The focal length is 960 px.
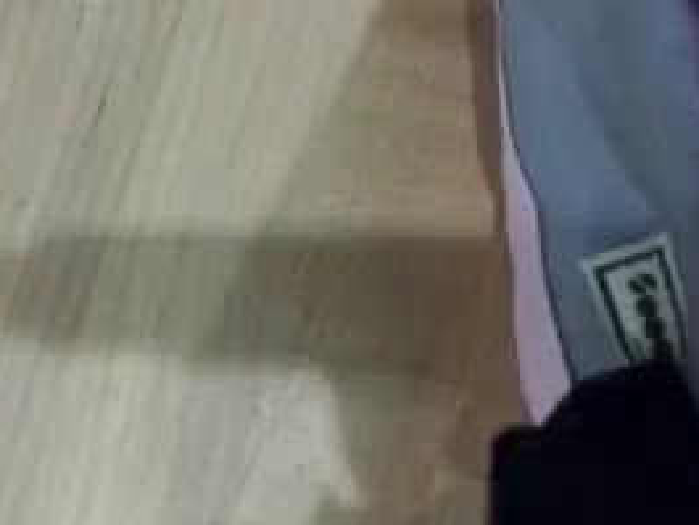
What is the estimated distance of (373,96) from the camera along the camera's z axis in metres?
0.253

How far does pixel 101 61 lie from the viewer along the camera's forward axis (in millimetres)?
250

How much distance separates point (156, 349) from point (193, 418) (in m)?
0.019

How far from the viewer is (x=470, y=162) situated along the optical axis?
0.252m

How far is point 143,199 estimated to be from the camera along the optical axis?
0.247 metres

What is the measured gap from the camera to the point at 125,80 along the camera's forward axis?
0.821 ft

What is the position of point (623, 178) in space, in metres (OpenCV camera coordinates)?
(0.052, -0.016, 0.179)

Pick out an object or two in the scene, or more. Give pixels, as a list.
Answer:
- small white label (637, 307)

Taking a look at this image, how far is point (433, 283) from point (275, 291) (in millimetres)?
40

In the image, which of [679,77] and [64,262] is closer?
[679,77]

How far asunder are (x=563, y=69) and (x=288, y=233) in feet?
0.286

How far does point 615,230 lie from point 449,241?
0.075 metres

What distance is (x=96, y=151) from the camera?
24.8 cm

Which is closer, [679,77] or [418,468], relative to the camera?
[679,77]

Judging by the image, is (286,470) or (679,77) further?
(286,470)

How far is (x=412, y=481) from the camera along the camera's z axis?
24.1 cm

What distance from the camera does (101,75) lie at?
250 millimetres

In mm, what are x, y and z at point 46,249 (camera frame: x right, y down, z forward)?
(-72, -3, 244)
